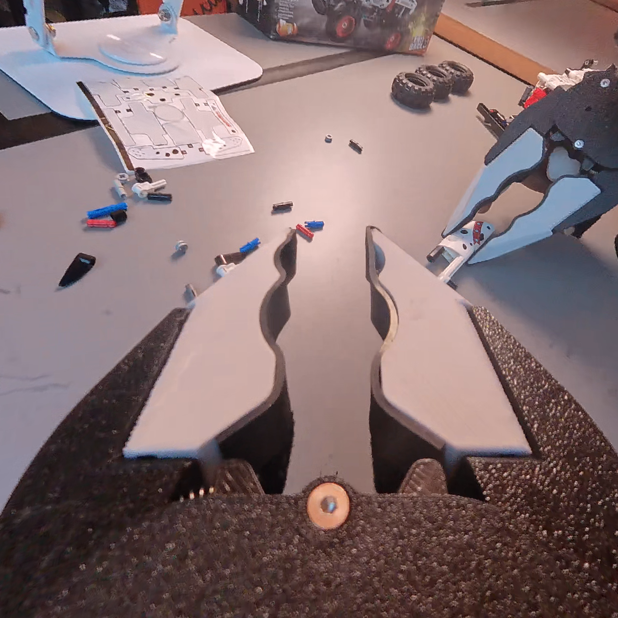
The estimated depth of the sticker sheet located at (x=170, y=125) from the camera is 30.6 cm.
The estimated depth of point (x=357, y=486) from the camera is 18.8 cm.
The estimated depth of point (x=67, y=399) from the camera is 18.8 cm.
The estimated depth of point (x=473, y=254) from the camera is 28.3 cm.
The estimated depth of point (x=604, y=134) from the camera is 22.7 cm.
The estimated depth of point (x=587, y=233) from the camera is 35.2 cm.
